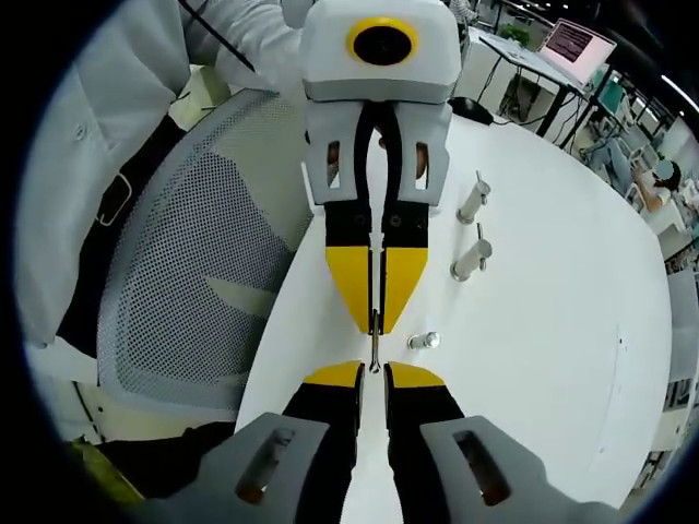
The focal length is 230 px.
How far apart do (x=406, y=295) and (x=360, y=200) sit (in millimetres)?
52

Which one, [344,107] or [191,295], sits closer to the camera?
[344,107]

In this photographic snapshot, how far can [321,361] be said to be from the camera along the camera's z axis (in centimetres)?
21.8

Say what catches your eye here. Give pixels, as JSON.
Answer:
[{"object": "cotter pin", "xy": [374, 342]}]

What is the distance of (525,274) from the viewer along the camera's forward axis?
0.838 feet

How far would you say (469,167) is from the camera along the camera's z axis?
0.327 m

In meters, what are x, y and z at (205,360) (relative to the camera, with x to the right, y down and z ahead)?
(-0.162, 0.100, 0.181)

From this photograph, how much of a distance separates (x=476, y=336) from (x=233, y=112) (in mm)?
368

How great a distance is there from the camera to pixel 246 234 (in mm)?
239

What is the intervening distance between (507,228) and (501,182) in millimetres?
94

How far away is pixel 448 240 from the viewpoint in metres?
0.273

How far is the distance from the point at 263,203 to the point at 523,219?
369 mm

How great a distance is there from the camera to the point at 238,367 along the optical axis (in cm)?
21.9

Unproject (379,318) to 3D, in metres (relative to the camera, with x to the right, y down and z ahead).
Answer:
(0.008, 0.028, 0.118)

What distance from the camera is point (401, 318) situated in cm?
23.7

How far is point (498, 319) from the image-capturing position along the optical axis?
234mm

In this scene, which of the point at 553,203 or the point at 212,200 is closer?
the point at 212,200

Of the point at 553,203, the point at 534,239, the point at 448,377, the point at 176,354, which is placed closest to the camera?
the point at 176,354
